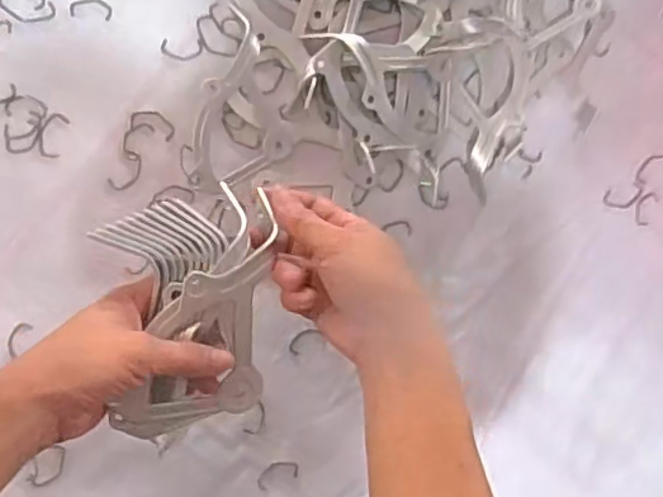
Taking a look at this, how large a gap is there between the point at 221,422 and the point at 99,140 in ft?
0.815

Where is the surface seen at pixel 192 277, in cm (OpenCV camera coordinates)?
(-8.0, 1.6, 39.7)

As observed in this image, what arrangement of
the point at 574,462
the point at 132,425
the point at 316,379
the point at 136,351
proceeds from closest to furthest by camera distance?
1. the point at 136,351
2. the point at 132,425
3. the point at 316,379
4. the point at 574,462

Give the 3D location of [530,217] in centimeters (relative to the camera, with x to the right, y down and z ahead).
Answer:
(17.2, -2.9, 64.7)

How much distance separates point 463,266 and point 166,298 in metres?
0.314

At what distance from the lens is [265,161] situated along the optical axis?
22.72 inches

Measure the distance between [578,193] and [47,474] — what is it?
509 mm

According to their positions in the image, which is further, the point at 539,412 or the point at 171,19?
the point at 539,412

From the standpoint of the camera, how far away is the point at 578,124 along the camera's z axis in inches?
25.47

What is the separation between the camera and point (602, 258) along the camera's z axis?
26.26 inches

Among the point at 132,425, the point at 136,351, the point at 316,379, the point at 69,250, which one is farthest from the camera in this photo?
the point at 316,379

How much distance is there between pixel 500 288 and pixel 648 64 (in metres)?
0.250

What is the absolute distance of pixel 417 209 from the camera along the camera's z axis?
2.030 ft

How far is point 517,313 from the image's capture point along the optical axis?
0.645 meters

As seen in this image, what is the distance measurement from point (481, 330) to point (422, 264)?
7.8cm

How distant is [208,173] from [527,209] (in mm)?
283

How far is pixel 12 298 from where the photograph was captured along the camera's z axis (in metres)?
0.533

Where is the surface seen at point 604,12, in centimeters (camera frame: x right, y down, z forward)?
(23.9, -21.1, 65.1)

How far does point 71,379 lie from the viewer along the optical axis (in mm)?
339

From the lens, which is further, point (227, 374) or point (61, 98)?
point (61, 98)

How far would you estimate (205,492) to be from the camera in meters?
0.575

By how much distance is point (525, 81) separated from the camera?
2.040 feet

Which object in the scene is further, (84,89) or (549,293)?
(549,293)
